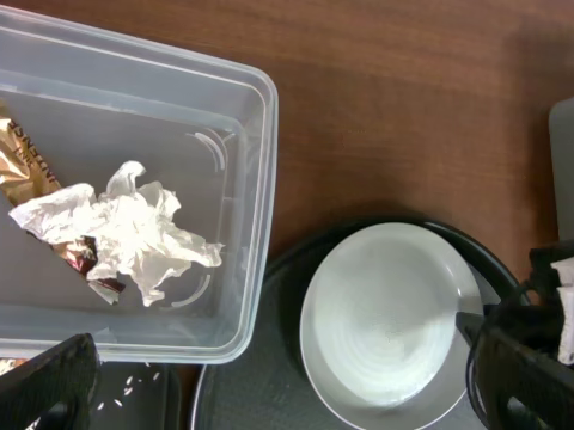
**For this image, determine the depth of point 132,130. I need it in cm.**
Looks like 32.7 cm.

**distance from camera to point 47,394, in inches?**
Its depth is about 3.0 in.

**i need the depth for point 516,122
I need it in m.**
Approximately 0.443 m.

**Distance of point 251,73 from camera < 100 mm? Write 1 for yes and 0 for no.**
0

